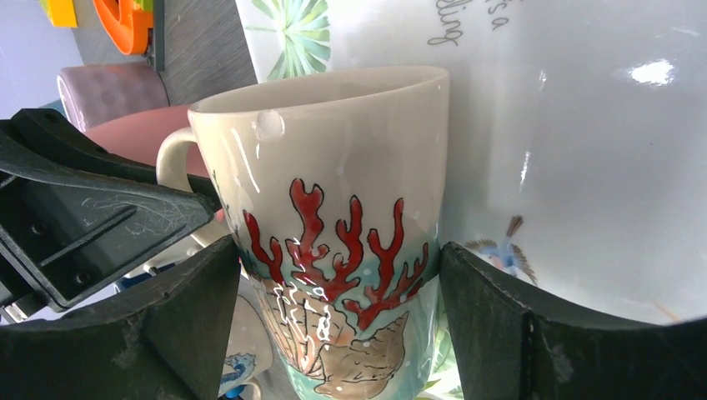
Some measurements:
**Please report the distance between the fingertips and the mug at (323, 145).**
6 centimeters

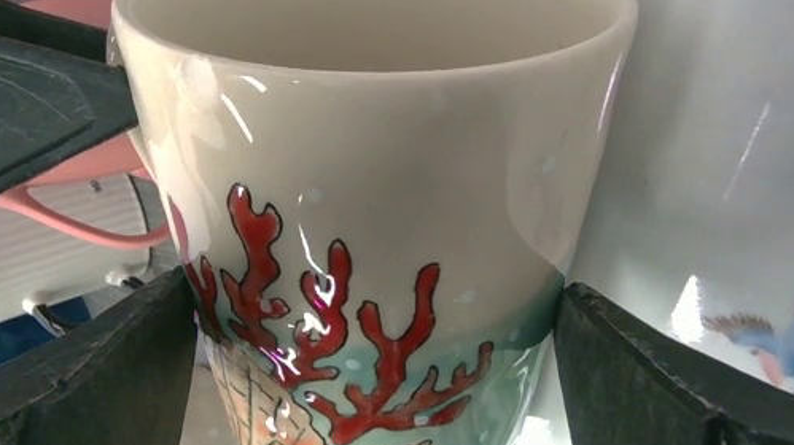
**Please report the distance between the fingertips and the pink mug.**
19 centimeters

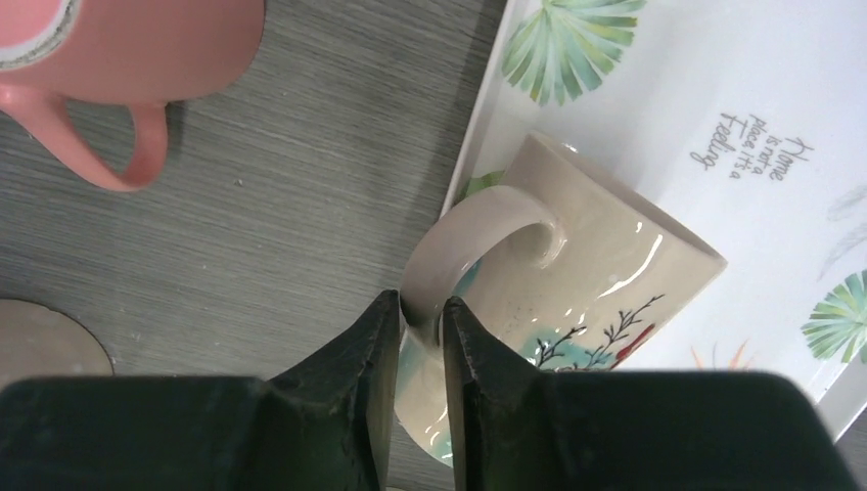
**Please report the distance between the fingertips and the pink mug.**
11 centimeters

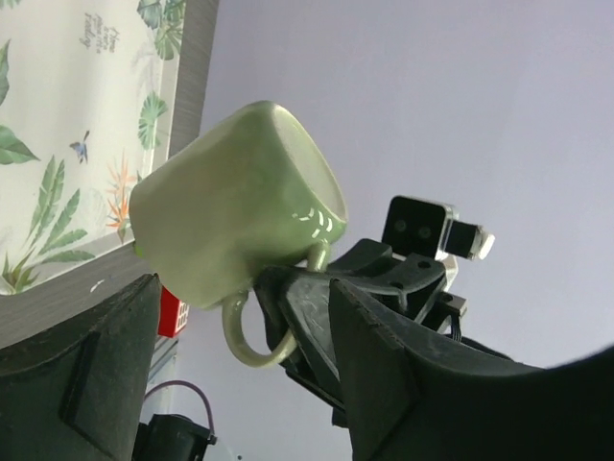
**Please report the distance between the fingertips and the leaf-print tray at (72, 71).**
29 centimeters

